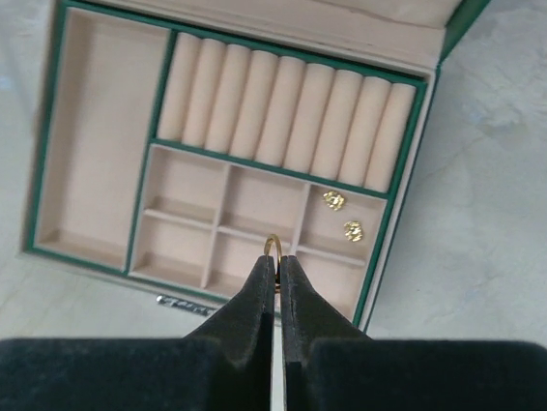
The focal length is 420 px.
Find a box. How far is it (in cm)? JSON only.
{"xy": [236, 94], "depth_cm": 24.4}
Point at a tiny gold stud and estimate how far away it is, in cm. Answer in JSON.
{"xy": [335, 200], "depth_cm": 25.9}
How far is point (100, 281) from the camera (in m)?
0.33
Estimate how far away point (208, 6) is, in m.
0.23
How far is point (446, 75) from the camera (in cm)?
28.4
